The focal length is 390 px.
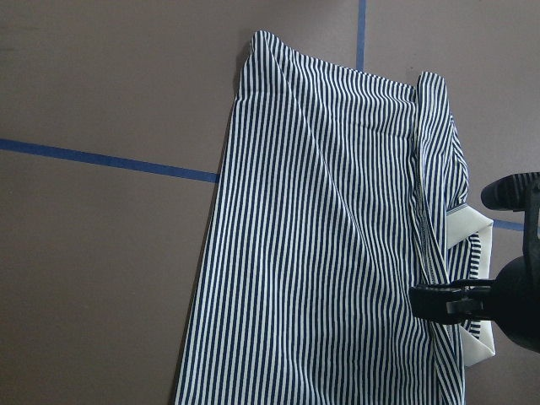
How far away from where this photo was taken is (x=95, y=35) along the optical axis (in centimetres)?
39.8

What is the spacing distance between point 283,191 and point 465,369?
293mm

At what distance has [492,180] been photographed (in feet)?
1.670

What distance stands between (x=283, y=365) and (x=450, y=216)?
0.859 ft

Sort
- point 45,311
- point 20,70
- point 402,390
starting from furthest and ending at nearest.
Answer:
point 402,390 → point 20,70 → point 45,311

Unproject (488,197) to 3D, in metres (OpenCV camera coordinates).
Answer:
(0.173, -0.005, 0.311)

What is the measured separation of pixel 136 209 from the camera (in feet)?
1.245

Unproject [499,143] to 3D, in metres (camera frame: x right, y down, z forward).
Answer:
(0.306, -0.081, 0.523)

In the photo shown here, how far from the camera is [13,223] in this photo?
349mm

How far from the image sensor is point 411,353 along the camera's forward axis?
425mm

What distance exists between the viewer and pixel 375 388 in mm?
409

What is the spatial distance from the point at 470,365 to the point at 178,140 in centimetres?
40.6

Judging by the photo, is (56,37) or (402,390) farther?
(402,390)

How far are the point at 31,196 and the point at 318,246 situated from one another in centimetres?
28.1

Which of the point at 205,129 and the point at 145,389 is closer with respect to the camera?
the point at 145,389

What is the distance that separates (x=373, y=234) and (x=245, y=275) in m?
0.153

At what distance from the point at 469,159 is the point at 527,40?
23.1 cm

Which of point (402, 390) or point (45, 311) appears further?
point (402, 390)

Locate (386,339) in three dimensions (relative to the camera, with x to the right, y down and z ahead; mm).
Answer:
(124, 145, 421)

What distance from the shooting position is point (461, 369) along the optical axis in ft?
1.405

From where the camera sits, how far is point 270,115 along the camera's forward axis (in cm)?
43.1

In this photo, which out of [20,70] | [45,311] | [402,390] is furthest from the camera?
[402,390]

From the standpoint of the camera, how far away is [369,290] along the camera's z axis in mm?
427
